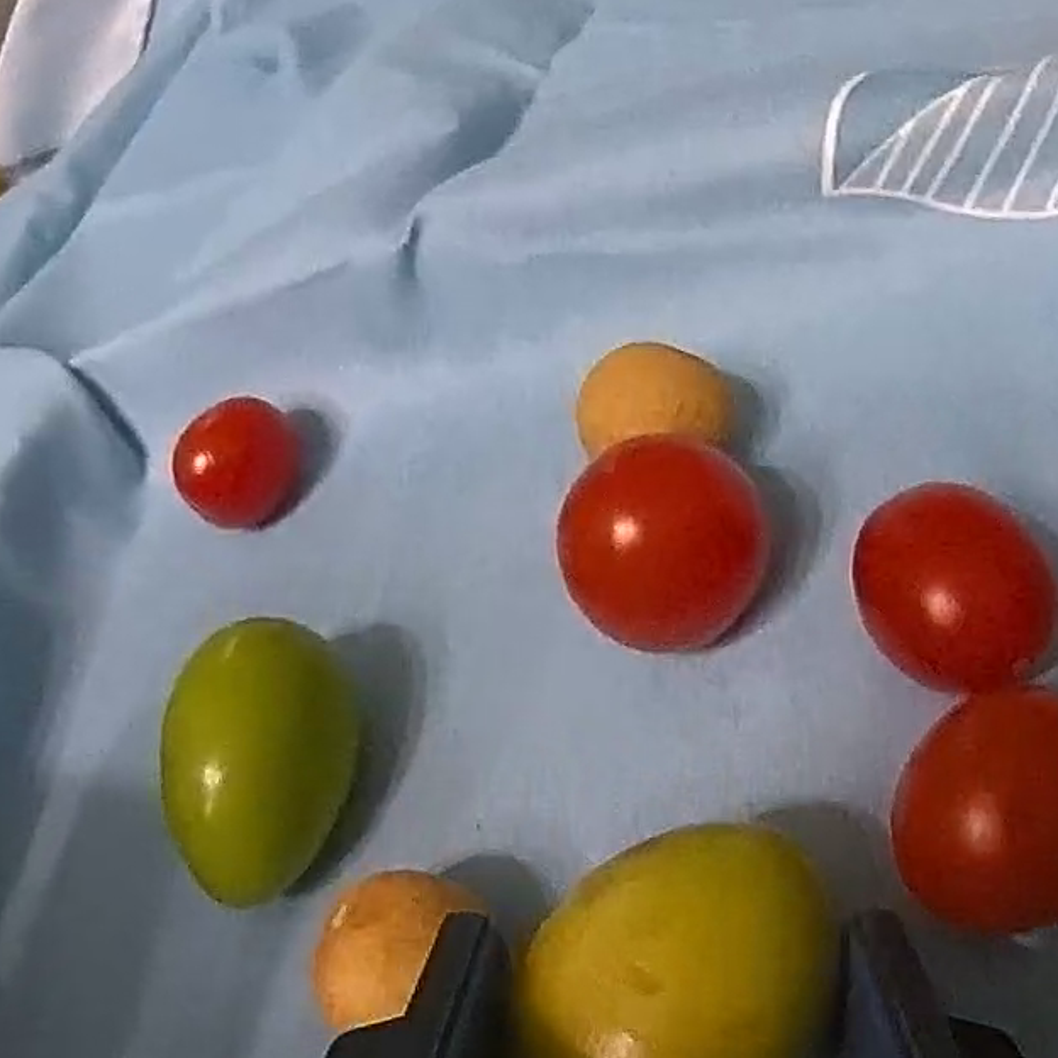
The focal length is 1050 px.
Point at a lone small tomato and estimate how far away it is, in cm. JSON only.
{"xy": [233, 460], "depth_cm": 19.9}
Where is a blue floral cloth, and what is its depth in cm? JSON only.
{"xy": [1018, 19], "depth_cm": 20.6}
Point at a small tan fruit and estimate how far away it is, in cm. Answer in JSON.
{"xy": [382, 943], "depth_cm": 12.7}
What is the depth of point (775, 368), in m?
0.18
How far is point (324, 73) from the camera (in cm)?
30.4
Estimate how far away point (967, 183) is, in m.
0.16
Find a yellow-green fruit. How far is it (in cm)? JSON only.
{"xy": [673, 1011], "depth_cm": 10.2}
